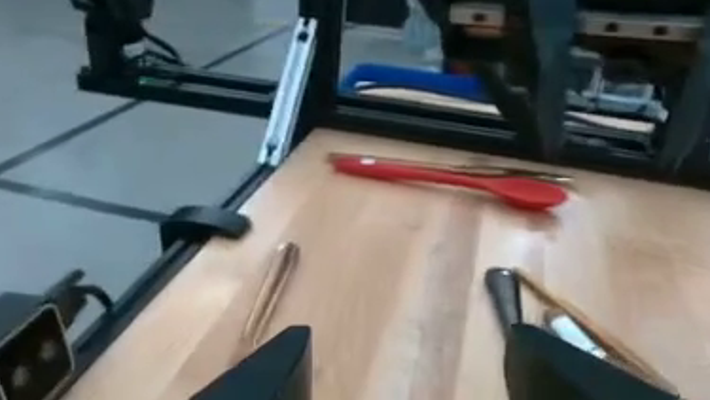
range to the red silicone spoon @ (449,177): 535mm
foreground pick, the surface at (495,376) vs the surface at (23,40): the surface at (495,376)
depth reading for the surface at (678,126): 237mm
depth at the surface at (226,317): 355mm
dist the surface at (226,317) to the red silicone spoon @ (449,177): 254mm
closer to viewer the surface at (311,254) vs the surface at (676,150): the surface at (676,150)
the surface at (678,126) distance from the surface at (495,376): 160mm
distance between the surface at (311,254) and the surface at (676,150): 250mm
